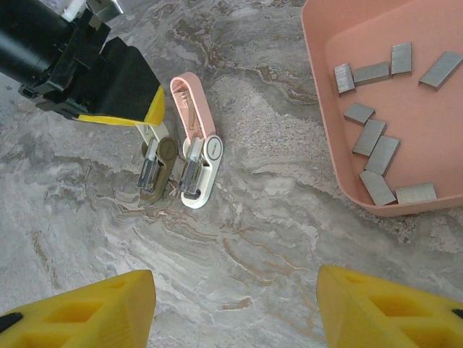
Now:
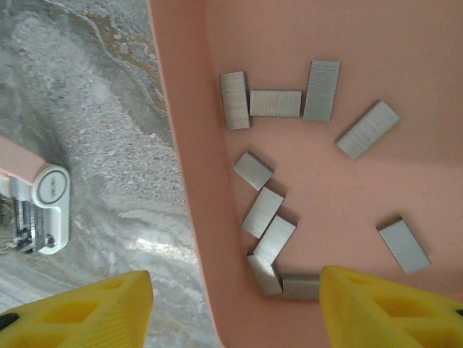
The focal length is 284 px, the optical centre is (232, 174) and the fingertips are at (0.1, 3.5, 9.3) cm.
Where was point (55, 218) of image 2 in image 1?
[207, 175]
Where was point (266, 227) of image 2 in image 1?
[374, 146]
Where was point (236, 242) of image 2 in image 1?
[349, 166]
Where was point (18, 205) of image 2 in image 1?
[187, 164]
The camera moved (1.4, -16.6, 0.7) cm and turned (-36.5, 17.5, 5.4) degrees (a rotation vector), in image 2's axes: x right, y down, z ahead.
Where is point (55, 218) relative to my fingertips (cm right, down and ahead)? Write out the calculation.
In image 1: (207, 175)
Lens distortion: small
Corrected for the turn = (207, 175) rotated by (36.5, -17.5, -5.4) degrees = (81, -38)
Shift in y = -38 − 218 = -256 px
Pixels from centre = -38 − 174 = -212 px
Depth = (focal length × move down − pixels from centre × move ahead) ÷ shift = (284 × (-16.6) − (-212) × 0.7) ÷ (-256) = (-4714.4 − (-148.4)) ÷ (-256) = -4566 ÷ (-256) = 17.8 cm
Right of the camera ≈ -11.3 cm
Down from the camera ≈ 2.8 cm
Offset = (right, down, depth) − fingertips = (-11.3, 2.8, 17.8) − (0.1, 3.5, 9.3) = (-11.4, -0.7, 8.5) cm
Between the fingers? no
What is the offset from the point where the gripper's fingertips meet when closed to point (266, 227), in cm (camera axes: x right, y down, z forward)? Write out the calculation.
In image 1: (374, 146)
Lens distortion: small
Corrected for the turn = (374, 146) rotated by (36.5, -17.5, -5.4) degrees = (289, -80)
Shift in y = -80 − 227 = -307 px
Pixels from centre = -80 − 174 = -254 px
Depth = (focal length × move down − pixels from centre × move ahead) ÷ shift = (284 × (-16.6) − (-254) × 0.7) ÷ (-307) = (-4714.4 − (-177.8)) ÷ (-307) = -4536.6 ÷ (-307) = 14.8 cm
Right of the camera = (x − centre x) × depth ÷ focal length = (266 − 232) × 14.8 ÷ 284 = 1.8 cm
Down from the camera = (y − centre y) × depth ÷ focal length = (227 − 174) × 14.8 ÷ 284 = 2.8 cm
Offset = (right, down, depth) − fingertips = (1.8, 2.8, 14.8) − (0.1, 3.5, 9.3) = (1.7, -0.7, 5.5) cm
Between the fingers? no
